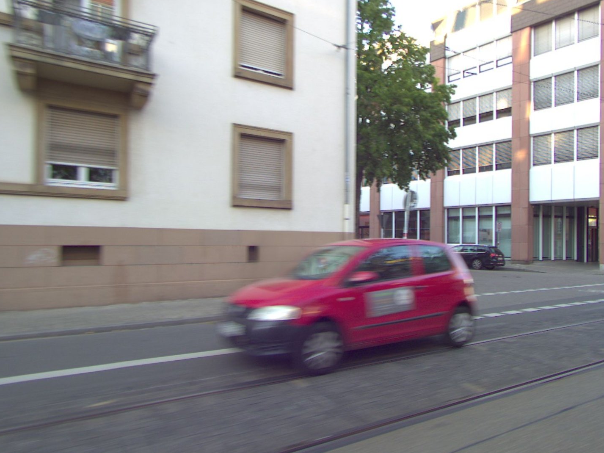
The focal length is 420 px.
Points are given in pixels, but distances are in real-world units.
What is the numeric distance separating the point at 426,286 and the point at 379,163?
1196 cm

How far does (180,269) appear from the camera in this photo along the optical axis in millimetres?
10025

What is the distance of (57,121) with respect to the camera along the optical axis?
8.91 metres

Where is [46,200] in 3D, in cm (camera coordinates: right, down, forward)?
(-526, -50, 863)

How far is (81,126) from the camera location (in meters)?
9.13

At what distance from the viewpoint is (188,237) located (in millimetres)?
10149

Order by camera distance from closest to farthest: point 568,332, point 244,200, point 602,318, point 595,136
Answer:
point 568,332 < point 602,318 < point 244,200 < point 595,136

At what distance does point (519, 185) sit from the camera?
2657cm

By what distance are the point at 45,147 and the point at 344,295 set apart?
24.3 ft

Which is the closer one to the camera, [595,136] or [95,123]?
[95,123]

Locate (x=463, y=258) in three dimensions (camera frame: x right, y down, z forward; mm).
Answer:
(2393, 463, 6162)

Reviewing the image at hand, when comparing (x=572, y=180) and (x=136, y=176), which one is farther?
(x=572, y=180)

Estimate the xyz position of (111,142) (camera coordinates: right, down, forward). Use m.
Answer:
(-4.28, -1.82, 9.46)

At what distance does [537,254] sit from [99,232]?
27.2m

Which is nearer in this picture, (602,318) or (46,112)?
(602,318)

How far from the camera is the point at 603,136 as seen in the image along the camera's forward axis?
76.2 ft

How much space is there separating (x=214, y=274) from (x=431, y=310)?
624 cm

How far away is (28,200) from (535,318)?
33.5ft

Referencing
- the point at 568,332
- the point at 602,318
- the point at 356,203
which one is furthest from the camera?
the point at 356,203

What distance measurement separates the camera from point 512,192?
26845 millimetres

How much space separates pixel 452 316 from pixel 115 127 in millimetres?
8041

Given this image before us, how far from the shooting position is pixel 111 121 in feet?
31.1

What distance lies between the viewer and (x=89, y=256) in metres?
9.28
